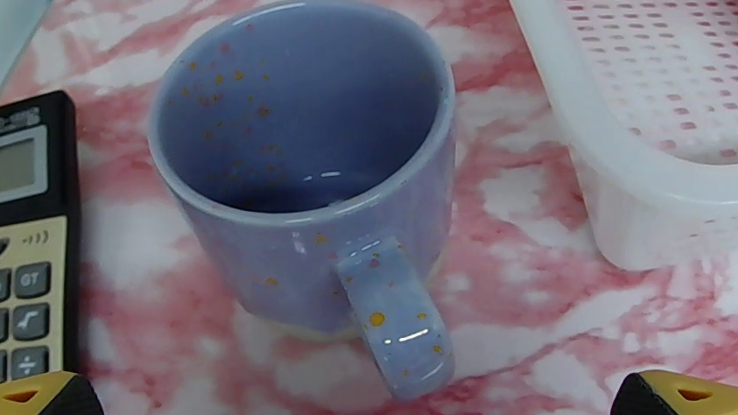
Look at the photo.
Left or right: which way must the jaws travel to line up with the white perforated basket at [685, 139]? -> Right
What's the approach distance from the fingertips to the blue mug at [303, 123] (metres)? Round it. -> About 0.14 m
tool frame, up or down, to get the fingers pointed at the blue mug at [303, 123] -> Down
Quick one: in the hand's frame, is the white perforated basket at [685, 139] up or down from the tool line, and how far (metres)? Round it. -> 0.04 m down
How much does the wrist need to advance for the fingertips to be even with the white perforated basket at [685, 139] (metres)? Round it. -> About 0.15 m
